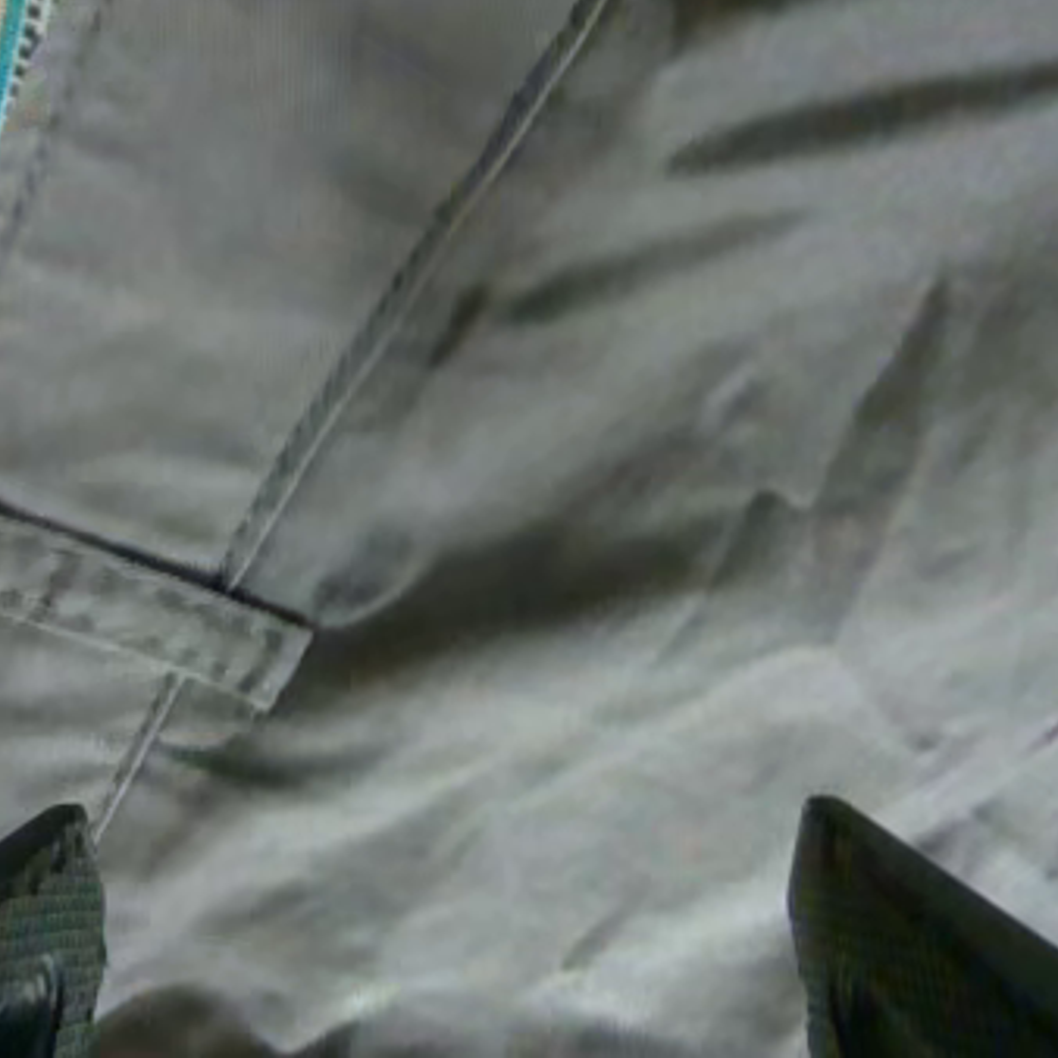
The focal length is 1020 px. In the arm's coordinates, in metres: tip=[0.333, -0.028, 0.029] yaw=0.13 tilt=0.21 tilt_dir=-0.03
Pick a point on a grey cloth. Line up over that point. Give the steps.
Grey cloth: pixel (677, 383)
Spot straight below the gripper: (381, 601)
Error right in the picture ≈ 0.038 m
Error up in the picture ≈ 0.027 m
Picture right, in the arm's axes = (cos(yaw), sin(yaw)) = (cos(0.13), sin(0.13)) = (0.992, 0.130)
Picture up, in the arm's axes = (-sin(yaw), cos(yaw)) = (-0.130, 0.992)
Move = error right * picture right + error up * picture up = 0.038 * (0.992, 0.130) + 0.027 * (-0.130, 0.992) = (0.034, 0.032) m
New position = tip + move = (0.333, -0.028) + (0.034, 0.032) = (0.367, 0.004) m
Length of the move = sqrt(0.034^2 + 0.032^2) = 0.047 m
Lined up before moving (within 0.02 m)? 0.047 >= 0.02, so no
